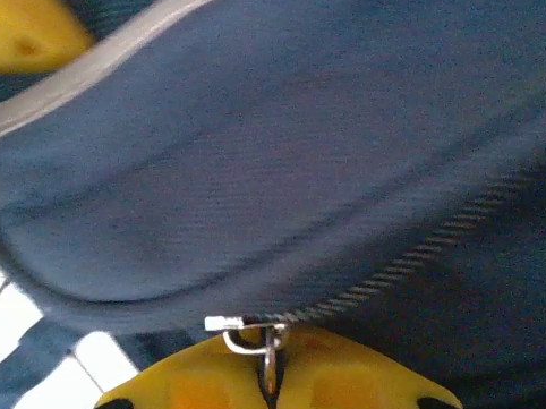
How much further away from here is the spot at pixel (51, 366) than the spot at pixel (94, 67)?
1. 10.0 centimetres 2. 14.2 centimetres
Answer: 2
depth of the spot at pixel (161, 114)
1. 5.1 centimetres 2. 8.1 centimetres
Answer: 2
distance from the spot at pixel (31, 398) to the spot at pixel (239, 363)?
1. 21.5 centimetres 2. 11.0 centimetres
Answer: 1
